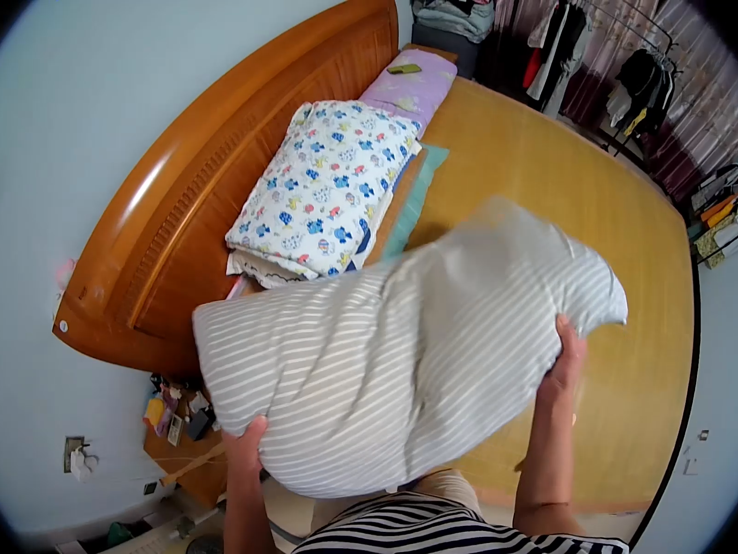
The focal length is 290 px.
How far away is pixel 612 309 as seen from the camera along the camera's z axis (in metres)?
0.287

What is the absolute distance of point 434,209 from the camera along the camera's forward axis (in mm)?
915

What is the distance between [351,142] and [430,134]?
0.501 meters

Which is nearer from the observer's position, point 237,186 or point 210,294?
point 237,186

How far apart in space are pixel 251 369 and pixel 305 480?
176mm

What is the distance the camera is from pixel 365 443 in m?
0.320

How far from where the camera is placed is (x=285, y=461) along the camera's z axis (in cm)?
31.4

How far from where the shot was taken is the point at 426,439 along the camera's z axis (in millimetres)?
328

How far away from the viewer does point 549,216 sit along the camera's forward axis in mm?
944

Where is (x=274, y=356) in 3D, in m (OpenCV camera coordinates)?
(-0.122, 0.102, 0.344)

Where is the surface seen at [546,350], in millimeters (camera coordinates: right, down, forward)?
(220, 91, 295)

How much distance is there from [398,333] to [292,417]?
0.637 feet

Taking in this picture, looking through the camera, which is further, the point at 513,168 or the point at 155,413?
the point at 513,168

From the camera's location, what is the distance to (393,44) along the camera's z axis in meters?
1.092

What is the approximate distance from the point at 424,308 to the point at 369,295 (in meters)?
0.096

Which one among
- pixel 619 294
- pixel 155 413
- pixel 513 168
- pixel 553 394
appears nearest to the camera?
pixel 553 394

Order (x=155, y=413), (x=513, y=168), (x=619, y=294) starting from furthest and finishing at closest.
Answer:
1. (x=513, y=168)
2. (x=155, y=413)
3. (x=619, y=294)

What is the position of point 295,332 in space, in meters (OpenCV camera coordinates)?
(-0.099, 0.074, 0.370)

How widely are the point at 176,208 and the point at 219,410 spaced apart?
47.1 cm

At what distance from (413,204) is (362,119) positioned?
1.028ft

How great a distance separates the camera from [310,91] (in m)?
0.788

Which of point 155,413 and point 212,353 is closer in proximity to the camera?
point 212,353

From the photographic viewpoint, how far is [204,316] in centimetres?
39.6
